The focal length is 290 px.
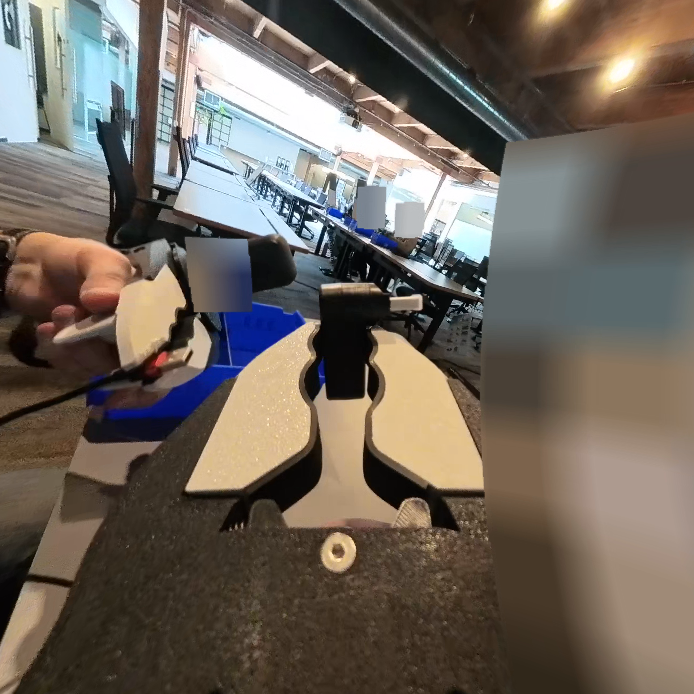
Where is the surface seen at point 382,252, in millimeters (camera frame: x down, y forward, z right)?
(-1000, 3082, 381)

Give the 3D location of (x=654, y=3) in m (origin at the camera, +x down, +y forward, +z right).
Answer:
(-2.896, 2.454, 2.588)

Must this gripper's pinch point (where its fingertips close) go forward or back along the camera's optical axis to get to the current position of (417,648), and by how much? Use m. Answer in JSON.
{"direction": "back", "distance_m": 0.104}

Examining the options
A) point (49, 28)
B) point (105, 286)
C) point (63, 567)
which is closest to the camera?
point (105, 286)

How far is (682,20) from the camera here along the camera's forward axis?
2.293m

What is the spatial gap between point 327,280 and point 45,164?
4.192 meters

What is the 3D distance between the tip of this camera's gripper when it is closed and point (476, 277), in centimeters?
498.1

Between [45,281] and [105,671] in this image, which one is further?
[45,281]

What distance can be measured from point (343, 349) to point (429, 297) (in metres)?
3.145

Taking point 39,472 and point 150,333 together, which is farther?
point 39,472

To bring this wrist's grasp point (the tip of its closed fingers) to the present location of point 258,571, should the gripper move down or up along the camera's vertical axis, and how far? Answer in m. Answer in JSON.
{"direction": "down", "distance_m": 0.045}

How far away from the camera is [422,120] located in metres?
4.323

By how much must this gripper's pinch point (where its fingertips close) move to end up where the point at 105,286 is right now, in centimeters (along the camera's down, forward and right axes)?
(-2.7, 2.8, -14.1)

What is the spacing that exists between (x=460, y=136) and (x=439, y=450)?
5.928 m

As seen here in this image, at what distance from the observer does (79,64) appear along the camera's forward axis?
4.796m

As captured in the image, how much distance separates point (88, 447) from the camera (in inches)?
12.85

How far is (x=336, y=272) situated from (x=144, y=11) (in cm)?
314.0

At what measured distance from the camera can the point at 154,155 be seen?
3.117 metres

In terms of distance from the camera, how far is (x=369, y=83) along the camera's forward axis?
3820mm

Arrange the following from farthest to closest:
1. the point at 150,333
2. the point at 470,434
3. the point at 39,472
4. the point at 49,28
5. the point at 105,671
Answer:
the point at 49,28 → the point at 39,472 → the point at 150,333 → the point at 470,434 → the point at 105,671

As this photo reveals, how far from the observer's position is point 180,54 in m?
4.966

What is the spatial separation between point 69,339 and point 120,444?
0.260 m

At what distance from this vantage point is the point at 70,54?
181.17 inches

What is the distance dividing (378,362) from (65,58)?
776.2 centimetres

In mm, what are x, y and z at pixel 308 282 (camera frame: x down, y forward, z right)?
(-841, 3816, -505)

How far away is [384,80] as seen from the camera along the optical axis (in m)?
3.813

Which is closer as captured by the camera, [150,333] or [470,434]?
[470,434]
